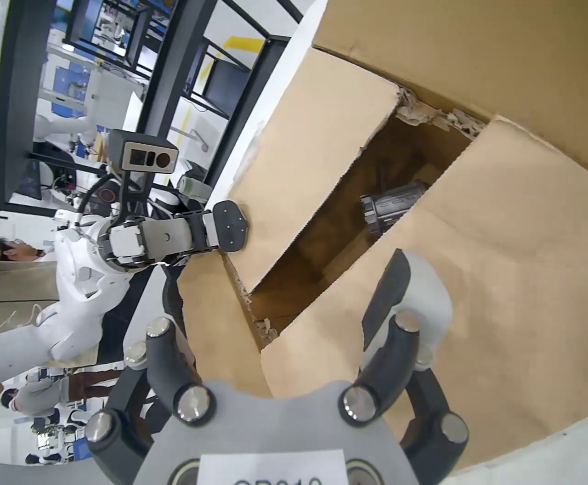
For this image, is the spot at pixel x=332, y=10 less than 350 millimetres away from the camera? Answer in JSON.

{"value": true}

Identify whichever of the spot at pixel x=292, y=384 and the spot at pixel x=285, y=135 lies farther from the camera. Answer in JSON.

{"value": "spot at pixel x=285, y=135"}

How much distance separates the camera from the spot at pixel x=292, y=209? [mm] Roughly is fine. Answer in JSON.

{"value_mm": 211}

